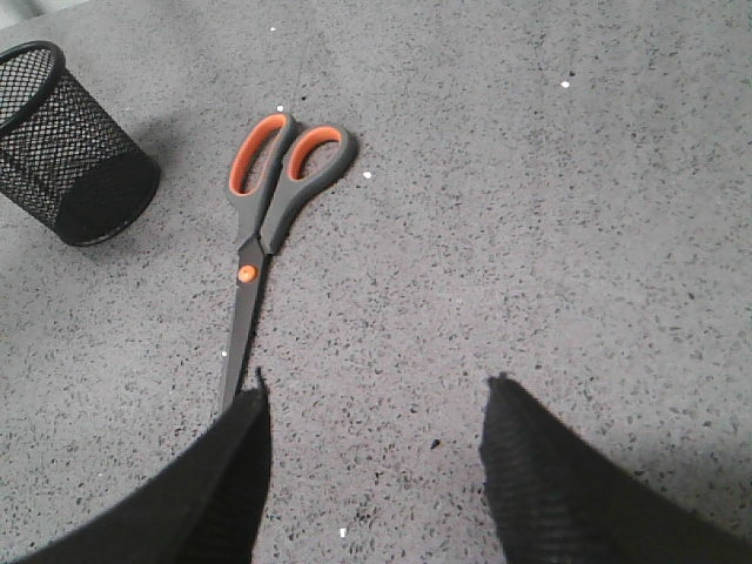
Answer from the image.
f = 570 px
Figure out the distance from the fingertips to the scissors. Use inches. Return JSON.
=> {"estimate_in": 9.3}
